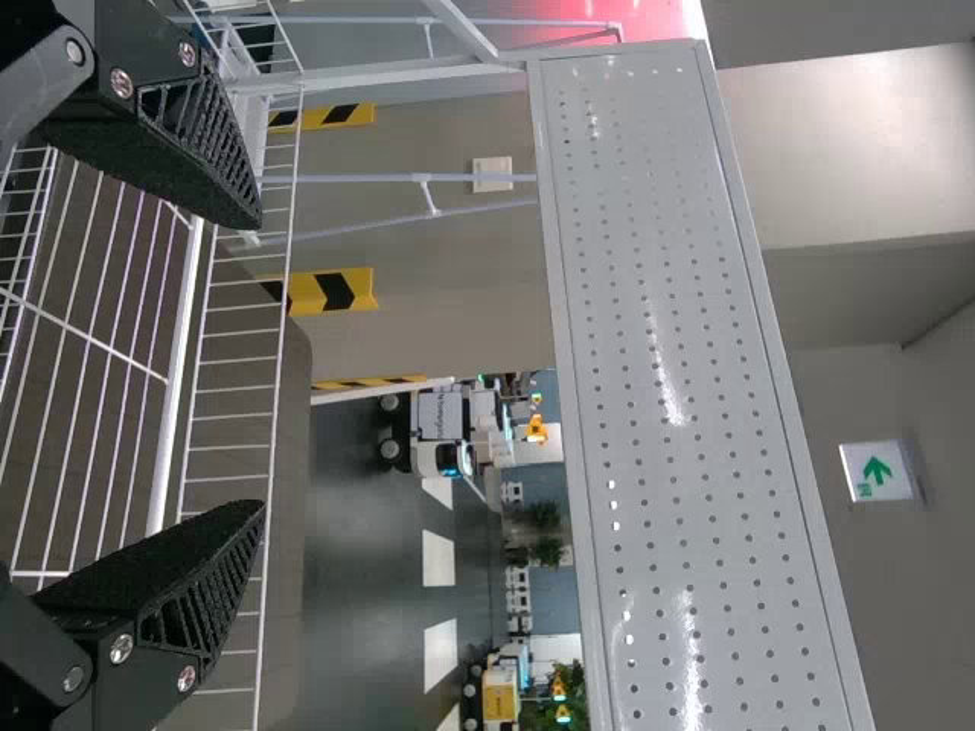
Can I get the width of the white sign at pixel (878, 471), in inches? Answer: about 9in
